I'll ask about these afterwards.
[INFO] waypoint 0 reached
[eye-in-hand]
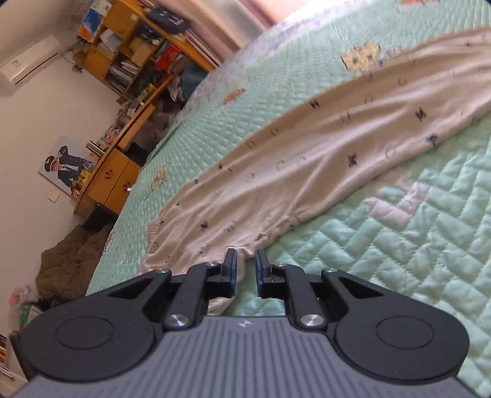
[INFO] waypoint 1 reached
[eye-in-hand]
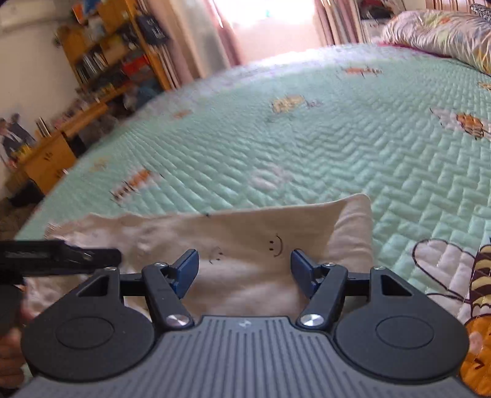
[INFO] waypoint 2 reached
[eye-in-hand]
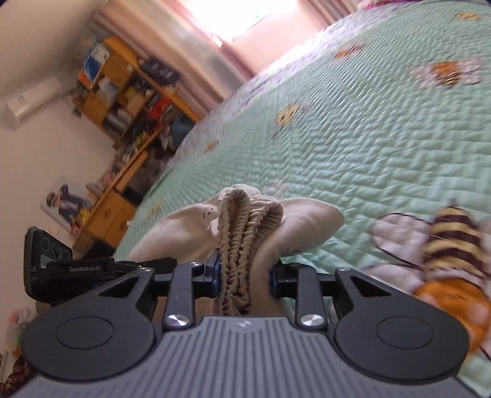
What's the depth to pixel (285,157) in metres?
0.373 meters

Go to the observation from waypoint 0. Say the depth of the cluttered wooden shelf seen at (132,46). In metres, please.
1.762 meters

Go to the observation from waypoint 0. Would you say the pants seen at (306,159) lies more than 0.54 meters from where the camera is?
no

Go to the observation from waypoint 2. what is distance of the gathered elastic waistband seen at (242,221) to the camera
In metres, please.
0.123 meters

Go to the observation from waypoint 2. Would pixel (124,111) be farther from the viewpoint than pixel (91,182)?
yes

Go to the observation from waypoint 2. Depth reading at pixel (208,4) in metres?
1.918 meters

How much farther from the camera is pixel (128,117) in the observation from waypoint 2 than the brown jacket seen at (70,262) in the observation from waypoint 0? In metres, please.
1.130 meters

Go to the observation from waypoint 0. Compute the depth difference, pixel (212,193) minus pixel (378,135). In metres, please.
0.152 meters

